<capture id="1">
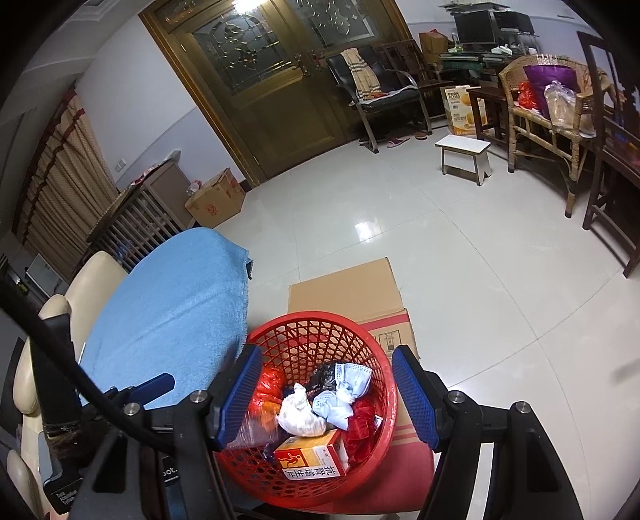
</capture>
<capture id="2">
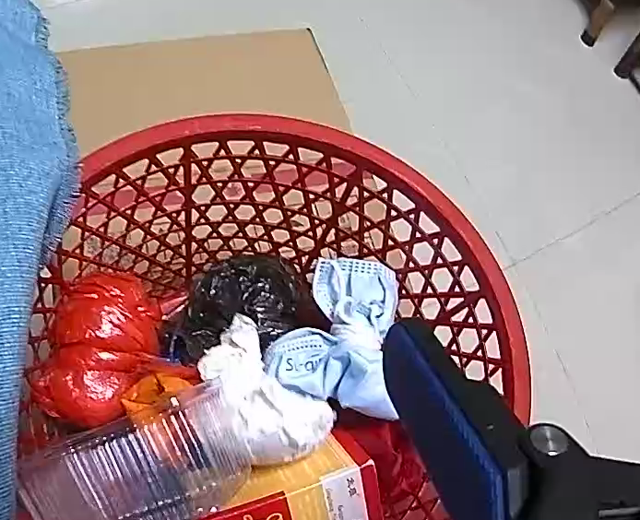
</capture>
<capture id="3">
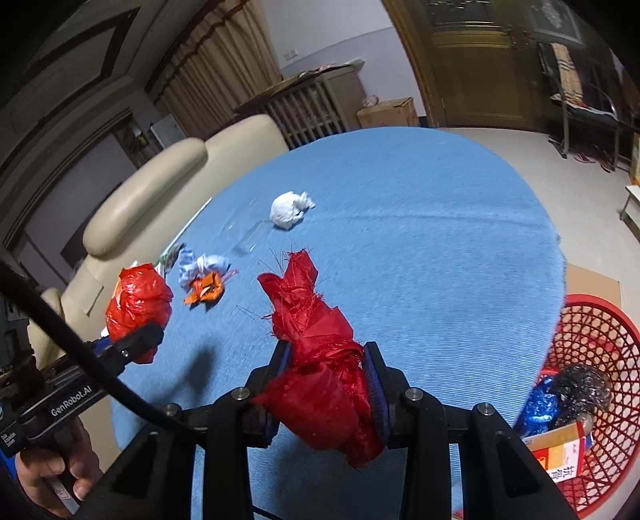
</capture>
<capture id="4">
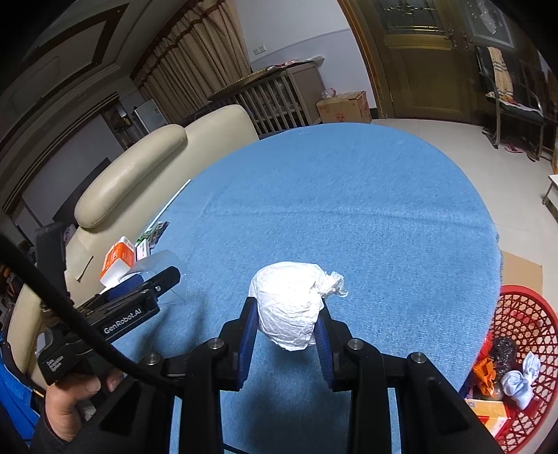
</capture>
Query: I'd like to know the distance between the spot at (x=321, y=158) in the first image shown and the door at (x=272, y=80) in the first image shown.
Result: 0.98 m
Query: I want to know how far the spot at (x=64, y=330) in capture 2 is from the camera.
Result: 0.23 m
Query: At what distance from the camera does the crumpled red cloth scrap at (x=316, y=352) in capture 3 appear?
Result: 0.11 m
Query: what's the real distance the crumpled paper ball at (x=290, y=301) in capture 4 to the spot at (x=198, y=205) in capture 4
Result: 0.50 m
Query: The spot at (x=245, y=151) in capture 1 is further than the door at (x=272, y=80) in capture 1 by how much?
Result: 0.48 m
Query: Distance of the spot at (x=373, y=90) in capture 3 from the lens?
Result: 1.89 m
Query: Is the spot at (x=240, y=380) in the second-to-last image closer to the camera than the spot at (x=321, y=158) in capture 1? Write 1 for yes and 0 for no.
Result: 1
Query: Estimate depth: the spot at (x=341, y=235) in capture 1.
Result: 1.34 m
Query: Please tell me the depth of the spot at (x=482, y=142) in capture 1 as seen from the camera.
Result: 1.02 m
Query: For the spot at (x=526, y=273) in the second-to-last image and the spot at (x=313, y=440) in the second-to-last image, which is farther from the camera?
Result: the spot at (x=526, y=273) in the second-to-last image
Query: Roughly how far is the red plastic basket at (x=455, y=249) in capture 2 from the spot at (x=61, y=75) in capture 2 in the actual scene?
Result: 0.21 m
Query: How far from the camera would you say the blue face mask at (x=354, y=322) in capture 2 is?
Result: 0.27 m
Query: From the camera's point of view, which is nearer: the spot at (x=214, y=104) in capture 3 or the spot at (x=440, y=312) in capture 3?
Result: the spot at (x=440, y=312) in capture 3
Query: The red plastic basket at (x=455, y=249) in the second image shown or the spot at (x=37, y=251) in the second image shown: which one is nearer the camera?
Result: the spot at (x=37, y=251) in the second image shown
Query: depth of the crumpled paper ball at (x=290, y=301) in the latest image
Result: 0.11 m
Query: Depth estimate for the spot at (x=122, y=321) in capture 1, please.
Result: 0.49 m
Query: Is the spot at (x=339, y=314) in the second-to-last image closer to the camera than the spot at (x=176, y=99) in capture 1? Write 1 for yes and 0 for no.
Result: 1
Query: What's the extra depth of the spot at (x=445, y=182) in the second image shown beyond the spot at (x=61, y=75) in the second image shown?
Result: 0.77 m
